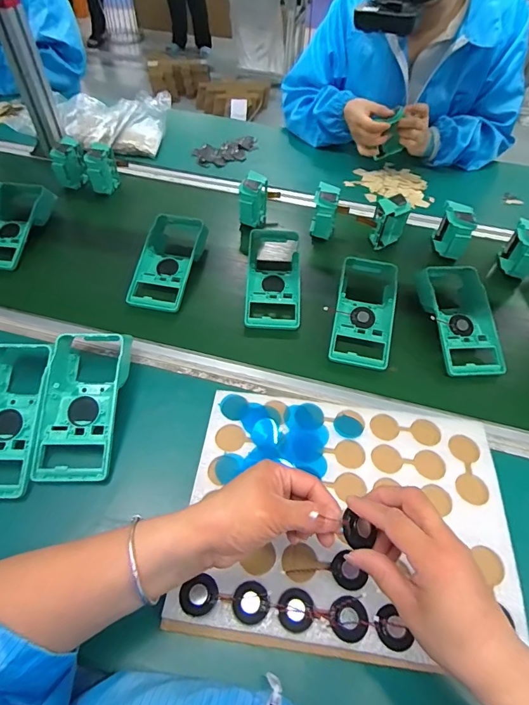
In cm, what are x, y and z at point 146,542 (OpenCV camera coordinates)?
(-8.4, 13.5, 28.6)

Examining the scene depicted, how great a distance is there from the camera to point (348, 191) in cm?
86.4

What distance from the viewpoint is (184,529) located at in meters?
0.285

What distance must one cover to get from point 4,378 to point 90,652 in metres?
0.328

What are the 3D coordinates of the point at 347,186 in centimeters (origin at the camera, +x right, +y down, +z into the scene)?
(18.0, -36.0, 87.2)

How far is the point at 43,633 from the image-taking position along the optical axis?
10.97 inches

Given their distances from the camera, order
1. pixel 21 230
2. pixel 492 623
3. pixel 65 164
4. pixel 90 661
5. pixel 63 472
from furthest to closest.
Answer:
pixel 65 164 > pixel 21 230 > pixel 63 472 > pixel 90 661 > pixel 492 623

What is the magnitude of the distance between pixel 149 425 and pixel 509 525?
0.409 meters

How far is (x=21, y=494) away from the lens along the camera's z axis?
42.8 cm

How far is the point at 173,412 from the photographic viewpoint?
49.3 cm

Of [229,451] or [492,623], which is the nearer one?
[492,623]

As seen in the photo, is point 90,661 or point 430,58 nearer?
point 90,661

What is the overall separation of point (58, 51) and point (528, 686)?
149.6 cm

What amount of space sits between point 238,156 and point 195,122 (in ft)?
0.547

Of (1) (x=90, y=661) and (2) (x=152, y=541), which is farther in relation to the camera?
(1) (x=90, y=661)

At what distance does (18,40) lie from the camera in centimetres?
73.3

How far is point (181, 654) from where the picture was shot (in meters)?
0.359

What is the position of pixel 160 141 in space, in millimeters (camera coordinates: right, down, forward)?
(-242, -489, 935)

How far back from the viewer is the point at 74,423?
1.531ft

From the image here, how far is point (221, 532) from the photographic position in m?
0.284

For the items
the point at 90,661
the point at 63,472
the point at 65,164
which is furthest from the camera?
the point at 65,164

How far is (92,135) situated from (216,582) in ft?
3.015

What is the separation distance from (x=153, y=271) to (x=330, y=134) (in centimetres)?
57.8
